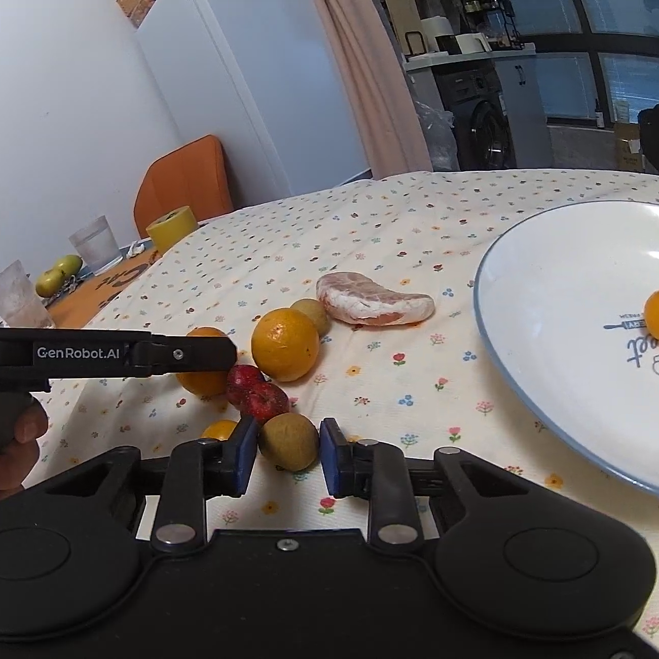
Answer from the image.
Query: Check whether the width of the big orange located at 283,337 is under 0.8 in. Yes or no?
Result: no
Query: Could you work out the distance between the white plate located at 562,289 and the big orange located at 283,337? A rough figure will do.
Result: I get 6 in.
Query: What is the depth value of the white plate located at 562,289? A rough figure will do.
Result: Close to 7 in.
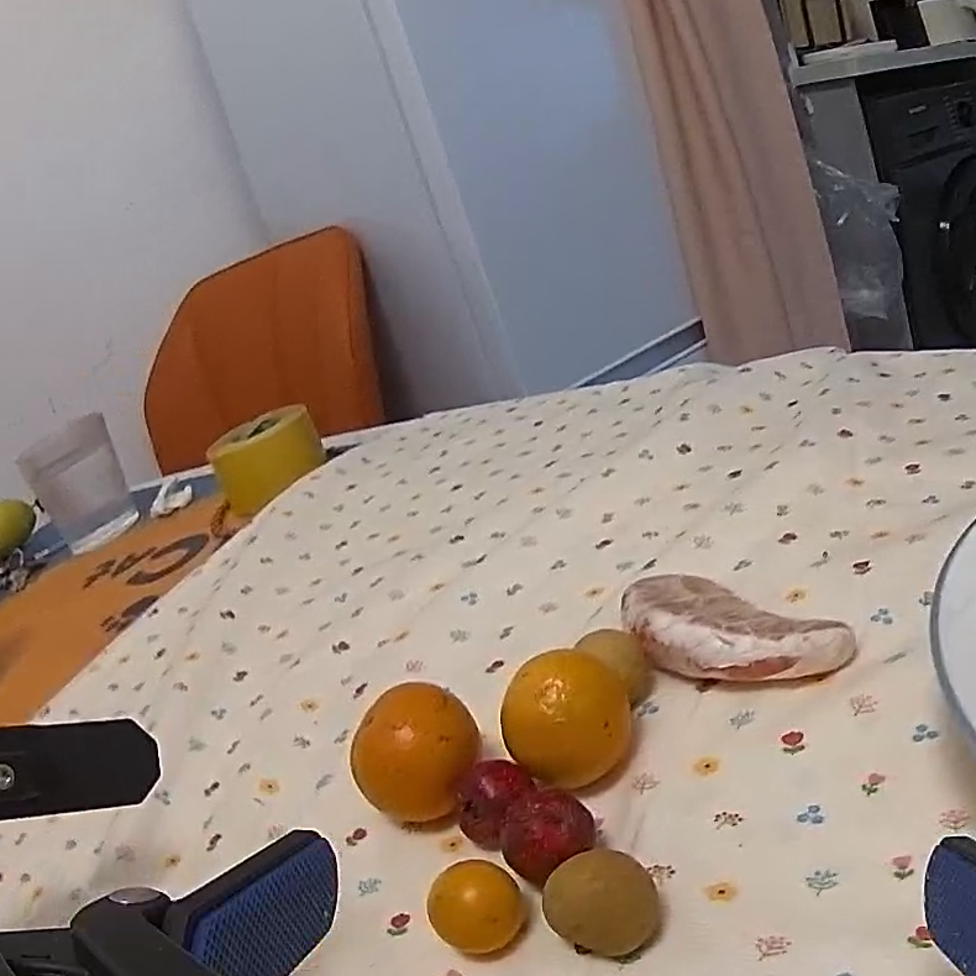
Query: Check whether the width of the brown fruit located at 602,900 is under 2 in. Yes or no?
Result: yes
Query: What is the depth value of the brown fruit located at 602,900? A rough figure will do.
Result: Close to 8 in.
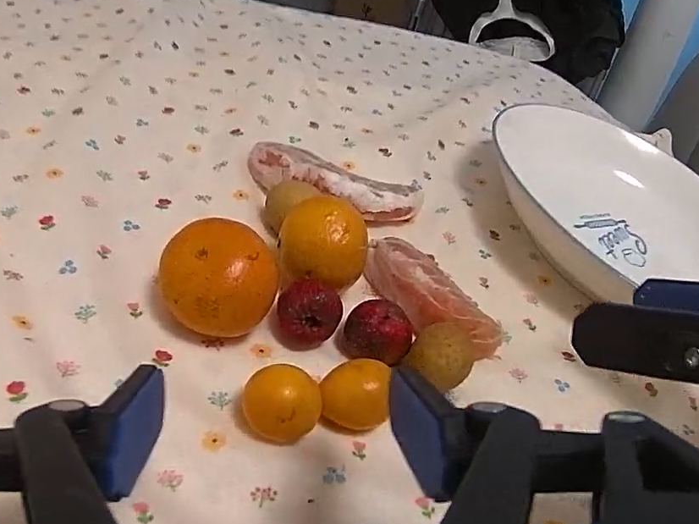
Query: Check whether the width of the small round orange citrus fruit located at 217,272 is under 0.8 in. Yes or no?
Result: no
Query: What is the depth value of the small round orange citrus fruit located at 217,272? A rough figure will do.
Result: Close to 8 in.
